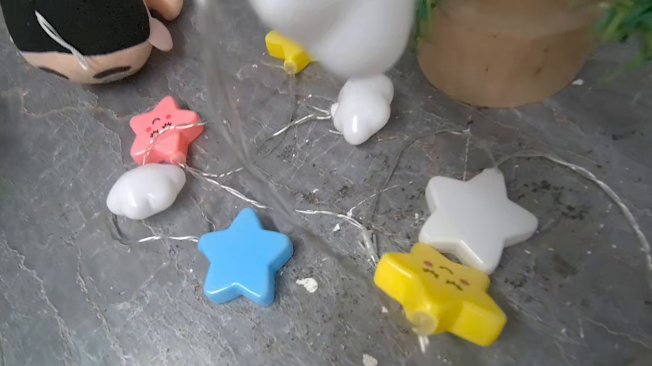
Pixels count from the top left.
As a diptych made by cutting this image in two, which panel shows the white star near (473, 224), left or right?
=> right
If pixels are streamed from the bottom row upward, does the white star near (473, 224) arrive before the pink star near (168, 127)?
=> yes
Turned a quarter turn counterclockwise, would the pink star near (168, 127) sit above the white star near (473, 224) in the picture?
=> no
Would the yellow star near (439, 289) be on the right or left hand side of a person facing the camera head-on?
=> left
